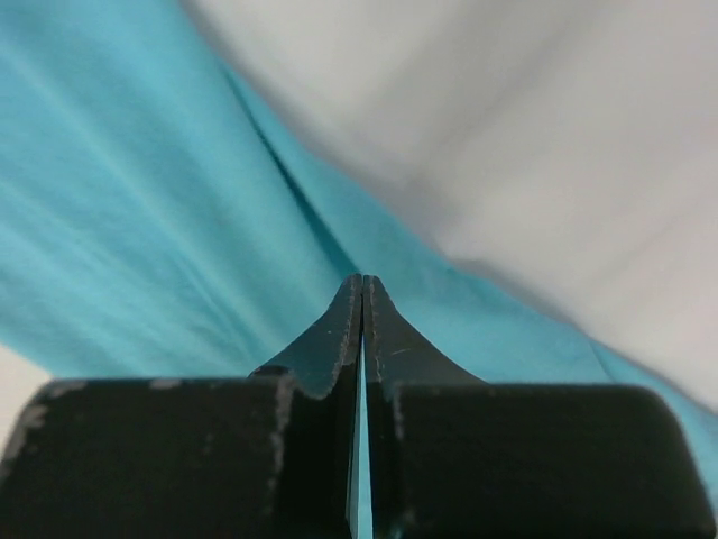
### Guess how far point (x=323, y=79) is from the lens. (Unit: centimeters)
~16.9 cm.

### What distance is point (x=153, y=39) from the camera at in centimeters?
~15.3 cm.

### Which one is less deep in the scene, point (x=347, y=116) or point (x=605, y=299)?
Point (x=347, y=116).

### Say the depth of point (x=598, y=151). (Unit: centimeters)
~18.2 cm.

